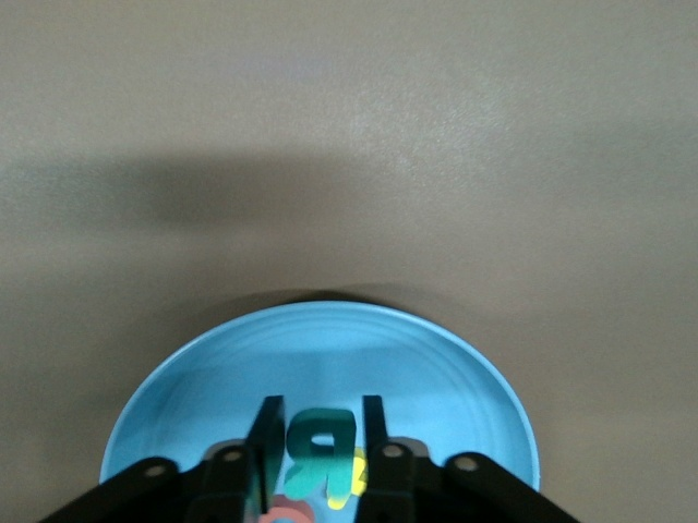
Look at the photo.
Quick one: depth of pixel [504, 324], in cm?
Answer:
The depth of pixel [504, 324] is 20.4 cm.
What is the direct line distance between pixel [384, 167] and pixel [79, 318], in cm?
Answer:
The distance separating pixel [384, 167] and pixel [79, 318] is roughly 15.3 cm.
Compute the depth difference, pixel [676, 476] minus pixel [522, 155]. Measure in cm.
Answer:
How much farther pixel [676, 476] is than pixel [522, 155] from the camera: 4.4 cm.
